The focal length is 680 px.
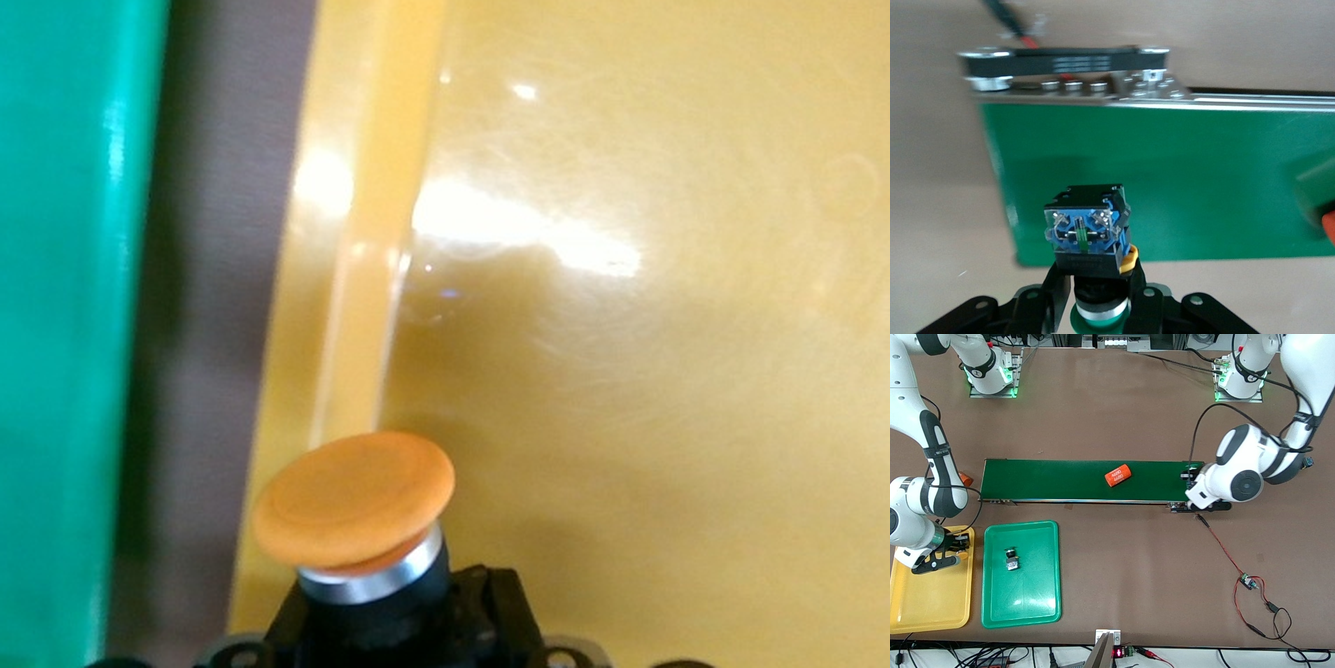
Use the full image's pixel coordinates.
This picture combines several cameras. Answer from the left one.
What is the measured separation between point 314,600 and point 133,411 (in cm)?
8.5

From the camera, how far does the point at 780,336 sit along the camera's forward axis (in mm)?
176

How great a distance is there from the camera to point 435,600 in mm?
132

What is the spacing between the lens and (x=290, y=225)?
148 millimetres

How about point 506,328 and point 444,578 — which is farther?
point 506,328

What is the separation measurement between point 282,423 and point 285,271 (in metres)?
0.034

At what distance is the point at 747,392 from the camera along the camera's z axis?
178 millimetres

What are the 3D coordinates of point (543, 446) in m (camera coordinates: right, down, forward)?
(0.027, 0.030, 0.181)

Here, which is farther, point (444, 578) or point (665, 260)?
point (665, 260)

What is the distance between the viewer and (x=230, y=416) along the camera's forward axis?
182 mm

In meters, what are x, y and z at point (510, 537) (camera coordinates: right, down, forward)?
(0.018, 0.056, 0.183)

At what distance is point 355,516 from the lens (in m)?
0.125

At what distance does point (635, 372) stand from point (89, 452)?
137mm

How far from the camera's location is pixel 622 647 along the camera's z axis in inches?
7.34

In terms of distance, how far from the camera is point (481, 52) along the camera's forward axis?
6.71 inches

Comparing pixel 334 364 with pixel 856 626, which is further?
pixel 856 626

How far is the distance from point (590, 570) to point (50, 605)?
0.151 metres
